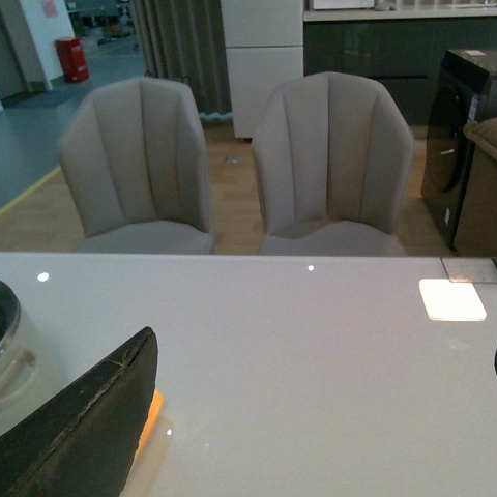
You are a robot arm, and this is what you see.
[request] From the jaws, how far left or right is the pot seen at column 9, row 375, in centimeters? Use signs: + is right.
[reply] -28.0
[request] How far ahead of your fingertips is the pot, counting only the way the gripper faces, in centimeters?
[reply] 20.4
[request] Along the gripper's own up/down axis, how far is the pot from the gripper's pointing line, in centimeters? Count up as positive.
[reply] -22.8
